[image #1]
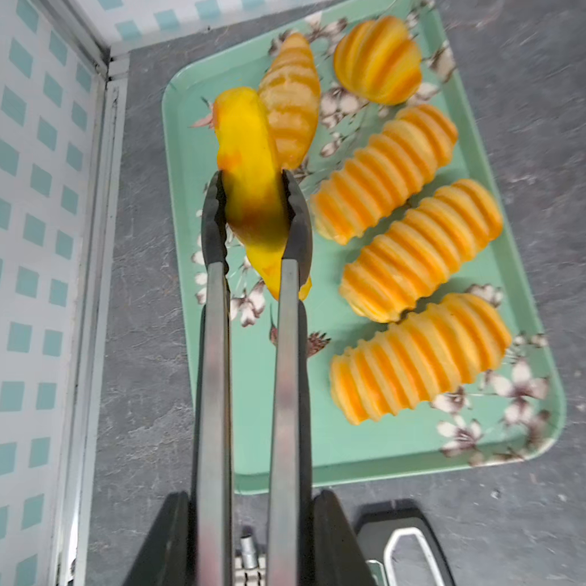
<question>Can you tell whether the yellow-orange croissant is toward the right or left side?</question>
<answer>right</answer>
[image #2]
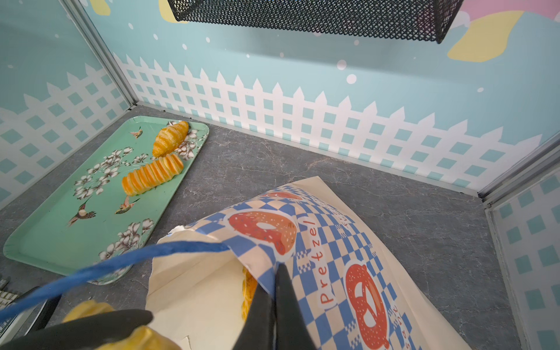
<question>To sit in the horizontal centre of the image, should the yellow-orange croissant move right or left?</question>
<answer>right</answer>
